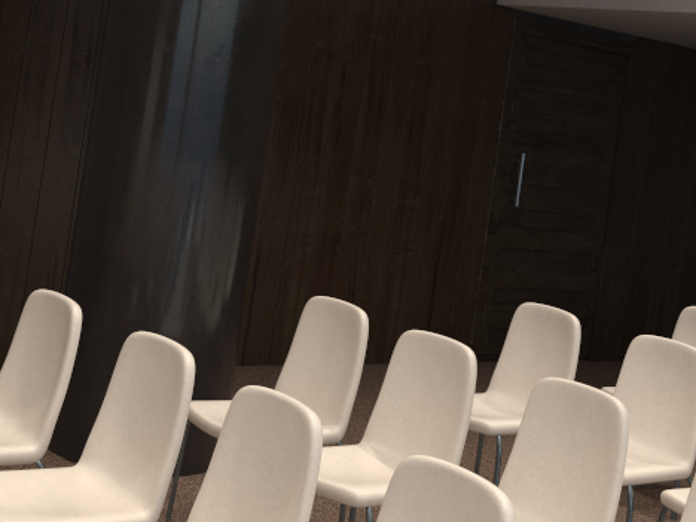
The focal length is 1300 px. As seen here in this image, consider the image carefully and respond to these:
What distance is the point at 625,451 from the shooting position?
13.1 feet

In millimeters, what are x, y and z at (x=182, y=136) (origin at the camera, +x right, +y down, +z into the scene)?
(-689, -515, 5397)

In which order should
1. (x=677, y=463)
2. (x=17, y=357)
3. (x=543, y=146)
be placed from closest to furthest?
(x=17, y=357)
(x=677, y=463)
(x=543, y=146)

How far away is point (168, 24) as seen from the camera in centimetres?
534

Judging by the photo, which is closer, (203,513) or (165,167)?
(203,513)

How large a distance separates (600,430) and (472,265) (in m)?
5.07

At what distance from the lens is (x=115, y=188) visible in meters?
5.46

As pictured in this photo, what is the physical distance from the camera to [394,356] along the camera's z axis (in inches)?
186

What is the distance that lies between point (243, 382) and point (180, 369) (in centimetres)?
388

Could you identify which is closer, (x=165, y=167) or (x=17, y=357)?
(x=17, y=357)

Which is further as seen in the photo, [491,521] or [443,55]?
[443,55]

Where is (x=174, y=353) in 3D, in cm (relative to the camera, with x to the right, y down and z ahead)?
(-49, 26, 376)

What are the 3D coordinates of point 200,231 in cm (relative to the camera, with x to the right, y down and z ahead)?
(-62, -12, 549)

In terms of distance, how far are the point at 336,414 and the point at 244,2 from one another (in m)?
1.74

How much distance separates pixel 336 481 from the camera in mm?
4275

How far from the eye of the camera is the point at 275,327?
8.12 metres

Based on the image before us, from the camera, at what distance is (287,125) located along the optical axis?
789 cm

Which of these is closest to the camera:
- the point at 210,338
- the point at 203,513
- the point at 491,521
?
the point at 491,521

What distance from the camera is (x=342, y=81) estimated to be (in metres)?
8.10

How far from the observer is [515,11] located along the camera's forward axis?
9003 millimetres

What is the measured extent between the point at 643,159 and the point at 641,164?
0.12 ft

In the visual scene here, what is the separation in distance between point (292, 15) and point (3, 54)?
74.6 inches

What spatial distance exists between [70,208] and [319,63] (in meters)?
1.86
